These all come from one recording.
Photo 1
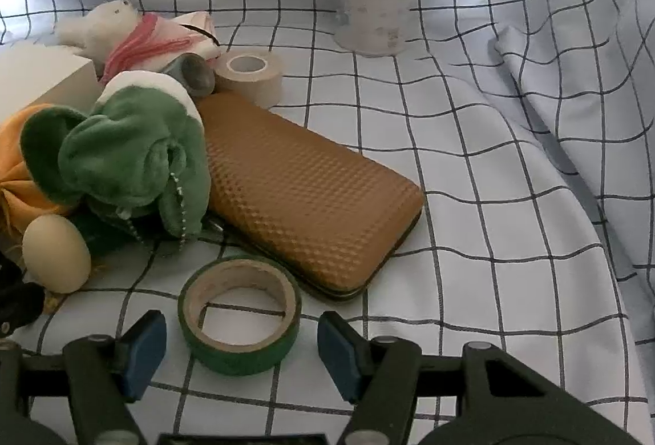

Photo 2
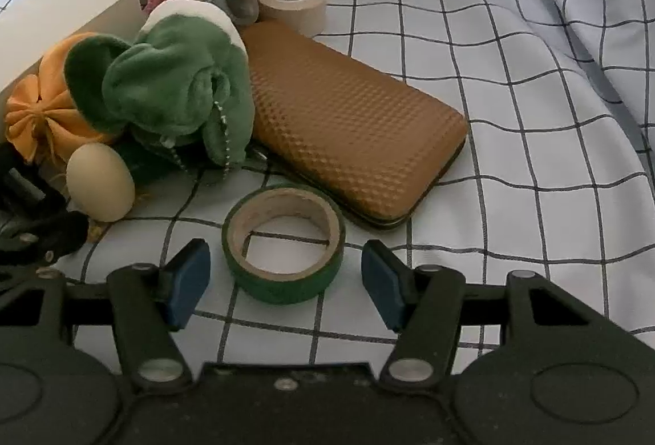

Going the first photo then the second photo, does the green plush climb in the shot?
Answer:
yes
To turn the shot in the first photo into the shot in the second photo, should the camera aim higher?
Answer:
no
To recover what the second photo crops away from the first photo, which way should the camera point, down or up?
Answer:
up
